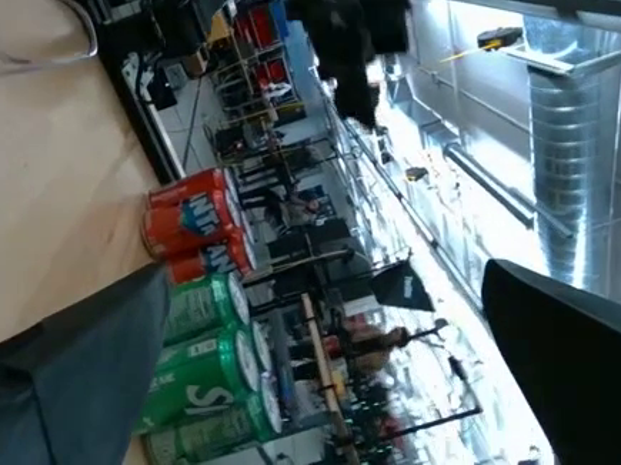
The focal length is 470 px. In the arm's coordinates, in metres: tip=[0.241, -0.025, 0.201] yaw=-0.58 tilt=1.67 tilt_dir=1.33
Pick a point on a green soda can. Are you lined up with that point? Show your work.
Green soda can: pixel (204, 378)
Going straight down, the gripper lands: left of the picture
Offset right in the picture ≈ 0.103 m
Offset up in the picture ≈ 0.297 m
Picture right, in the arm's axes = (cos(yaw), sin(yaw)) = (cos(-0.58), sin(-0.58)) = (0.836, -0.548)
Picture up, in the arm's axes = (-sin(yaw), cos(yaw)) = (0.548, 0.836)
Move = offset right * picture right + offset up * picture up = 0.103 * (0.836, -0.548) + 0.297 * (0.548, 0.836) = (0.249, 0.192) m
Goal = tip + move = (0.241, -0.025) + (0.249, 0.192) = (0.490, 0.167) m
Distance to move = sqrt(0.249^2 + 0.192^2) = 0.314 m
Lined up (within 0.02 m)? 0.314 >= 0.02, so no
